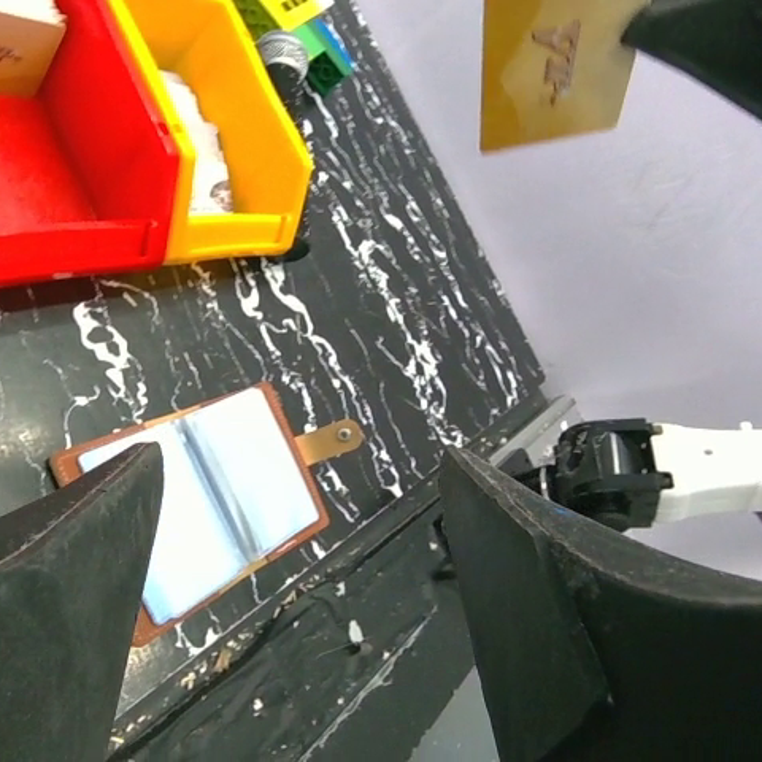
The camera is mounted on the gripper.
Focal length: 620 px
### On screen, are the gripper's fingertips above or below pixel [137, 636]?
above

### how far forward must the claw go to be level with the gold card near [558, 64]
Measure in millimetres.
144

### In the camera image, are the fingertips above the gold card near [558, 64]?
no

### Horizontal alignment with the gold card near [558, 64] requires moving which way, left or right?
right

